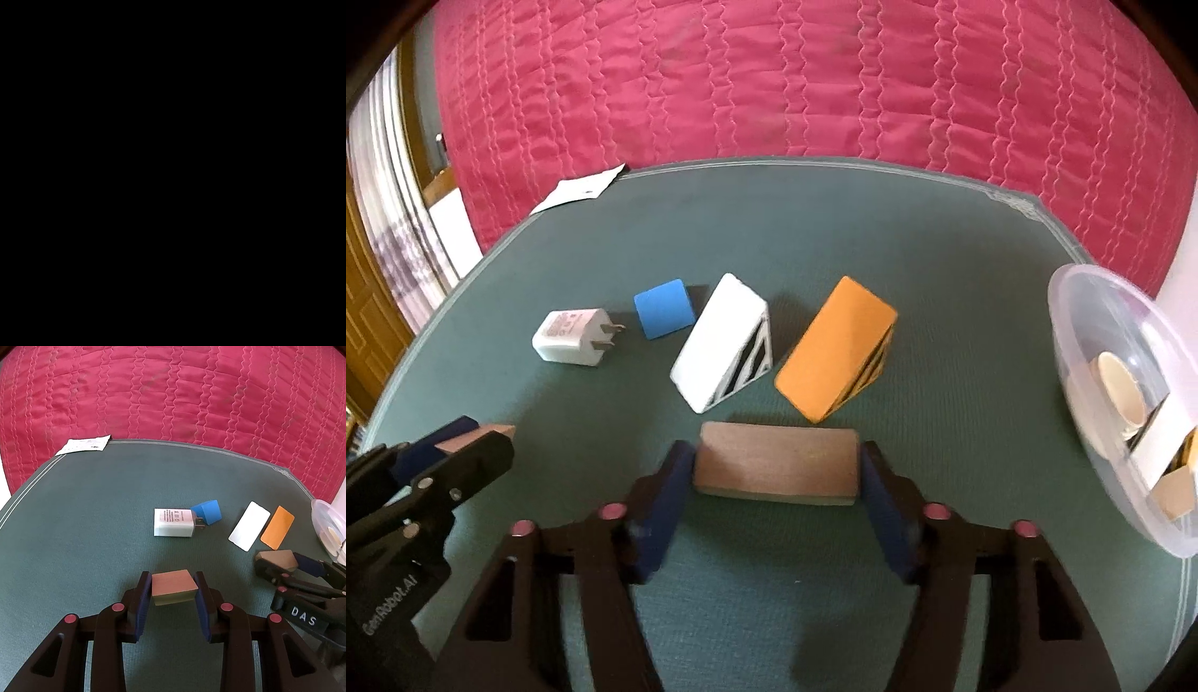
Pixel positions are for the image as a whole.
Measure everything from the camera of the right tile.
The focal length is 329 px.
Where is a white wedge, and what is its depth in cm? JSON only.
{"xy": [718, 341], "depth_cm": 13.8}
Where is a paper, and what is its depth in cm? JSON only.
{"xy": [579, 189], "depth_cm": 38.7}
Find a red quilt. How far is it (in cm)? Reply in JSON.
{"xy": [772, 80], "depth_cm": 31.4}
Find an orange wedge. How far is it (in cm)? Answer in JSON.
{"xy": [833, 347], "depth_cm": 13.3}
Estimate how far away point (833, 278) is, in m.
0.202
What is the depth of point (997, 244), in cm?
23.4
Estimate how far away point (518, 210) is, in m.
0.485
